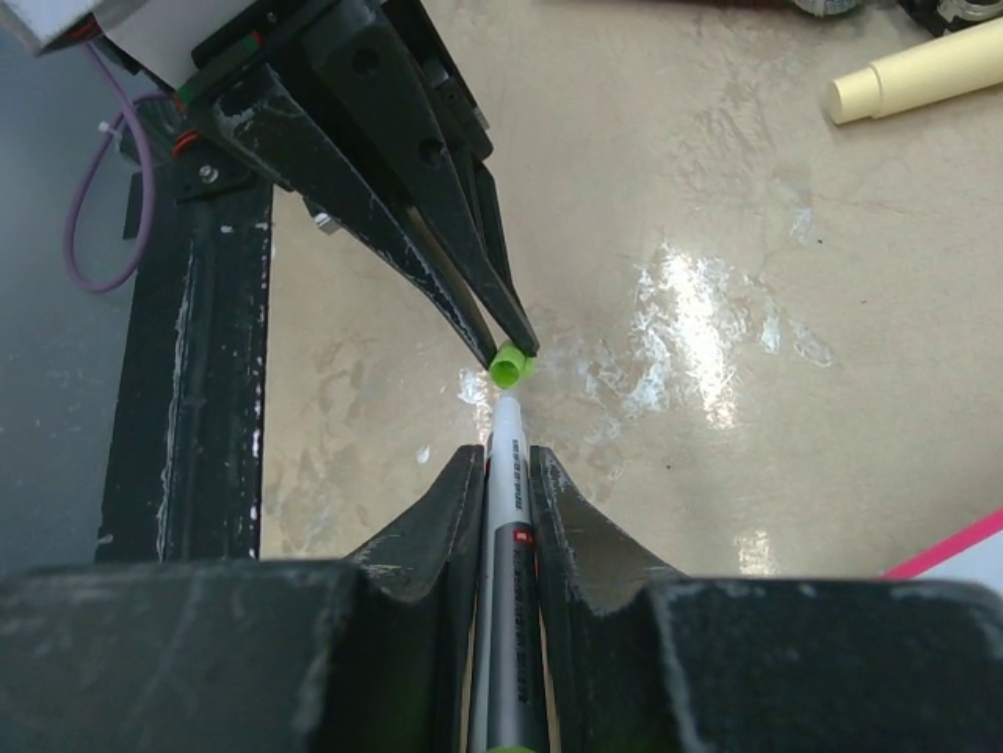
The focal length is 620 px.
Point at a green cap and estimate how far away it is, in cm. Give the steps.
Position in the image: (510, 364)
Edges: (498, 386), (521, 352)
Apparent size = √((521 − 498)² + (386 − 352)²) = 41 px
Physical size ≈ 1.5 cm
Depth = focal length × physical size ÷ apparent size = 620 × 1.5 ÷ 41 = 22.7 cm
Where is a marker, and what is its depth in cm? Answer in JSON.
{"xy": [506, 691], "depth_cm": 8.8}
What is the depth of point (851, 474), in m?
0.296
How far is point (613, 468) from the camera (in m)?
0.327
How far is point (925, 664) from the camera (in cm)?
3.1
